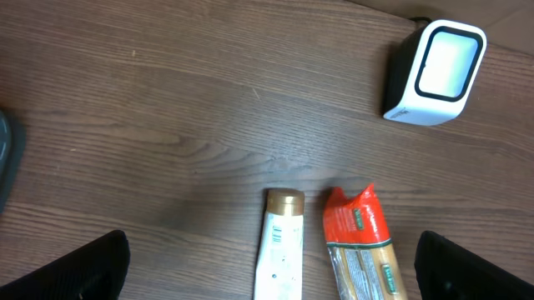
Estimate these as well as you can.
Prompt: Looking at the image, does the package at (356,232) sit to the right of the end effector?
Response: Yes

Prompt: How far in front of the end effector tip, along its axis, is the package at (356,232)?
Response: Around 0.176 m

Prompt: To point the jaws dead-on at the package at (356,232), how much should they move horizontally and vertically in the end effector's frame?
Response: 0.106 m to the right and 0.158 m down

